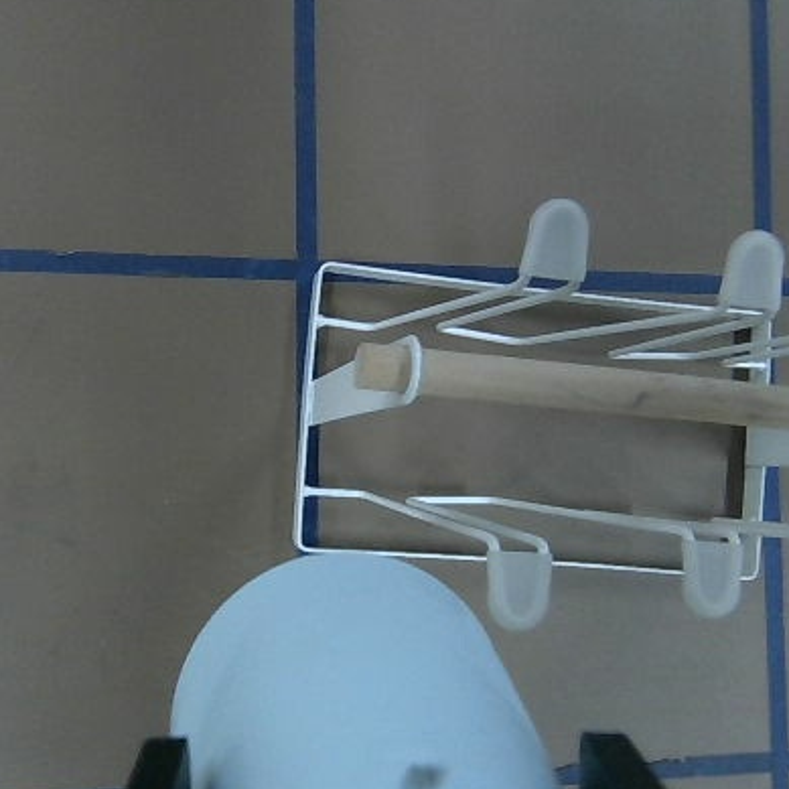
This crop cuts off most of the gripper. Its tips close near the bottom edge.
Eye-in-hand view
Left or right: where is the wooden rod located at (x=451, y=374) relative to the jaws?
Right.
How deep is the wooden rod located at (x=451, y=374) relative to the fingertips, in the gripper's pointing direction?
11.6 cm.
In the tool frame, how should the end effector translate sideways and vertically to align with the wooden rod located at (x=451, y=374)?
Right by 2.7 cm and up by 6.4 cm.
